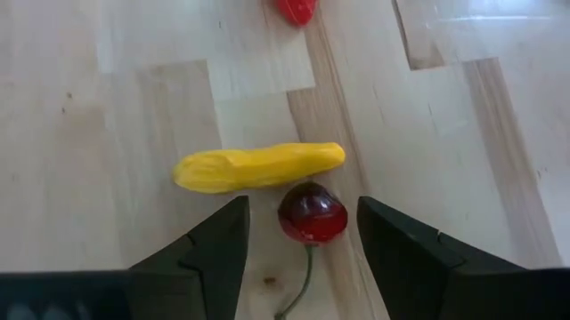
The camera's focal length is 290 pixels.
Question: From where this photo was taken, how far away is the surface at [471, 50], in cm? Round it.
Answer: 13 cm

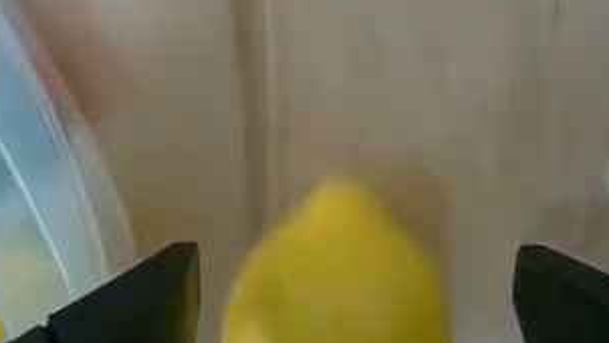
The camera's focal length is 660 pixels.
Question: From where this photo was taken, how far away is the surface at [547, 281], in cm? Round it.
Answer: 9 cm

